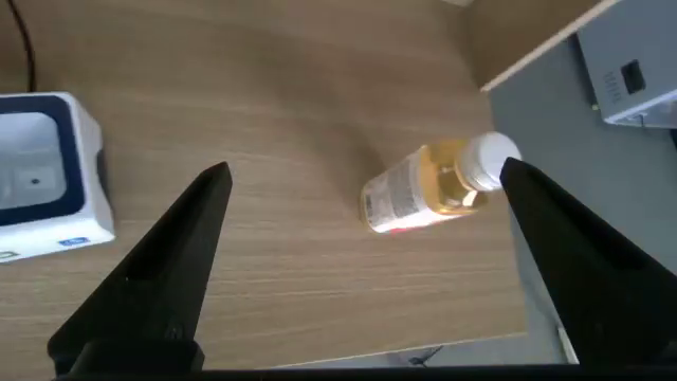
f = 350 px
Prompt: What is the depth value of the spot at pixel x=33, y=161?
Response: 22.0 centimetres.

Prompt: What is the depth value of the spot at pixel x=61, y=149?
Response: 22.6 centimetres.

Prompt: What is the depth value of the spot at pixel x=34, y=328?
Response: 25.1 centimetres.

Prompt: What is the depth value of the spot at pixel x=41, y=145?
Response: 22.3 centimetres.

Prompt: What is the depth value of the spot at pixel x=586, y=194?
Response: 176.6 centimetres.

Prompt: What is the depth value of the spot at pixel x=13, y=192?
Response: 21.4 centimetres.

